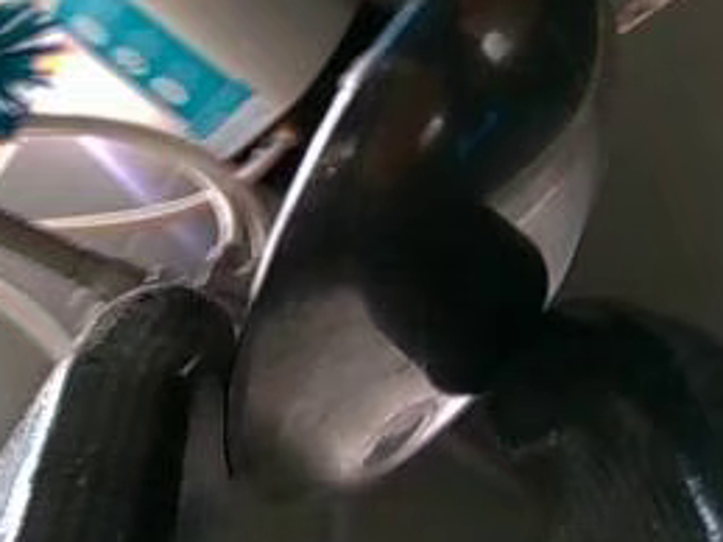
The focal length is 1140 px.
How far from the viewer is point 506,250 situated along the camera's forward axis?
0.309 ft

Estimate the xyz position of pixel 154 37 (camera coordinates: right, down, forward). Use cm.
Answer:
(-10.2, -11.4, 54.2)

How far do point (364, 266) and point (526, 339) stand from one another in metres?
0.016

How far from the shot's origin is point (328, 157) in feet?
0.272

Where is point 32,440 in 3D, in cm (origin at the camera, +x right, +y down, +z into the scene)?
(-2.1, 1.1, 7.1)

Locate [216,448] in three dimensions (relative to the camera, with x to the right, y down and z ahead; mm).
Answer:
(-11, 13, 83)

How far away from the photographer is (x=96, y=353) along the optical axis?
0.261 feet

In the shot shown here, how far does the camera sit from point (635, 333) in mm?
85

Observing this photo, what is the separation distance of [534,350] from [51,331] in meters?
0.471

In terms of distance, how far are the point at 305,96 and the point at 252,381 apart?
18.30 inches

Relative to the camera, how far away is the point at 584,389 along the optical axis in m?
0.085

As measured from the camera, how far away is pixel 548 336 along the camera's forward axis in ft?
0.302

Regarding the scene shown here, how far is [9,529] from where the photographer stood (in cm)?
6.3

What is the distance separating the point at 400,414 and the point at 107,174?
40.9cm

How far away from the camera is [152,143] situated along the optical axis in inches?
18.19

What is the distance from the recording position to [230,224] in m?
0.451
